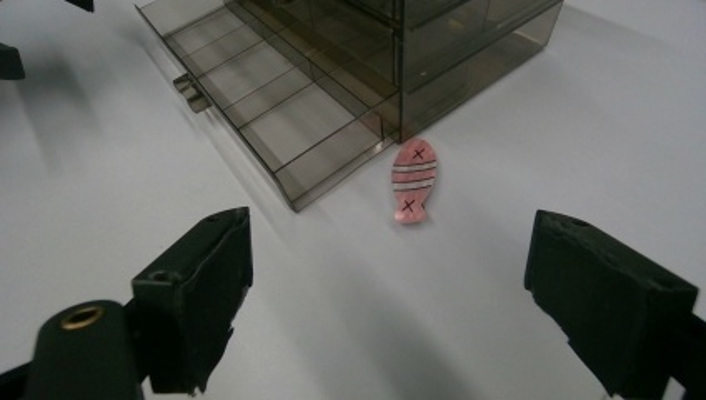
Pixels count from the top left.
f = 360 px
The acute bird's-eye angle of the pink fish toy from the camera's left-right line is 83°.
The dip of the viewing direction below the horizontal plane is 56°.
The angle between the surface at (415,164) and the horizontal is 3°.
